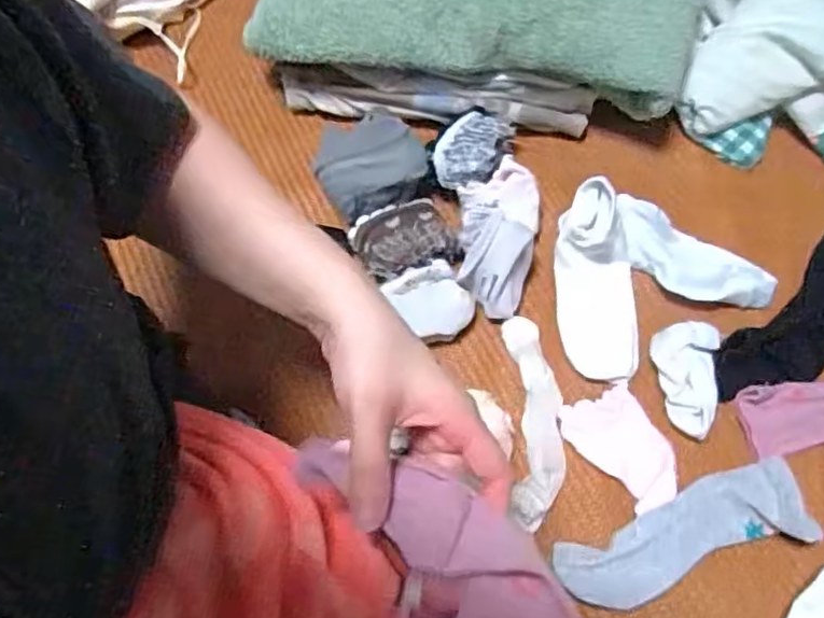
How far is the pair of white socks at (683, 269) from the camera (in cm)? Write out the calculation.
Opposite edges: (576, 190), (770, 303)
True span ≈ 18.9 cm
Span in pixels = √((770 - 576)² + (303 - 190)²) = 225 px
Focal length ≈ 680 px
Depth = focal length × true span / span in pixels = 680 × 18.9 / 225 = 57.1 cm
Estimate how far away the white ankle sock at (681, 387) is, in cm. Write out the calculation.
Opposite edges: (693, 320), (687, 436)
True span ≈ 9.4 cm
Span in pixels = √((693 - 687)² + (436 - 320)²) = 116 px
Depth = focal length × true span / span in pixels = 680 × 9.4 / 116 = 55.1 cm
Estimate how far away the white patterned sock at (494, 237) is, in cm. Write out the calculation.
Opposite edges: (503, 156), (502, 320)
True span ≈ 14.0 cm
Span in pixels = √((503 - 502)² + (320 - 156)²) = 164 px
Depth = focal length × true span / span in pixels = 680 × 14.0 / 164 = 58.0 cm
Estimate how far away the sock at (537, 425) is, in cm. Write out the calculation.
Opposite edges: (518, 316), (533, 533)
True span ≈ 17.3 cm
Span in pixels = √((533 - 518)² + (533 - 316)²) = 218 px
Depth = focal length × true span / span in pixels = 680 × 17.3 / 218 = 54.0 cm
